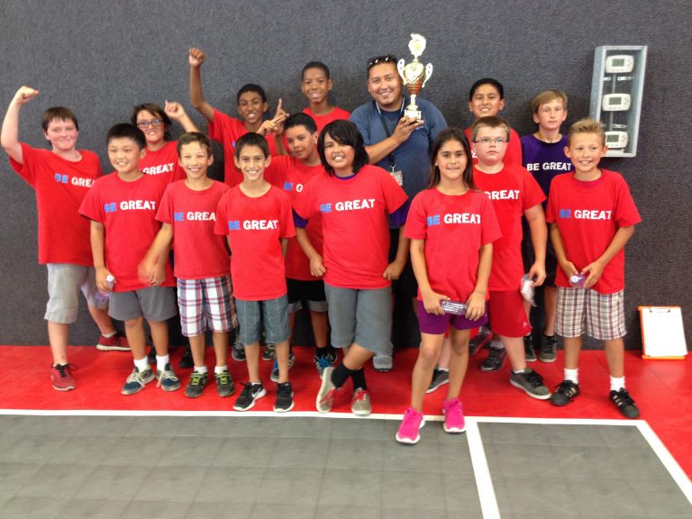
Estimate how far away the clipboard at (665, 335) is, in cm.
316.4
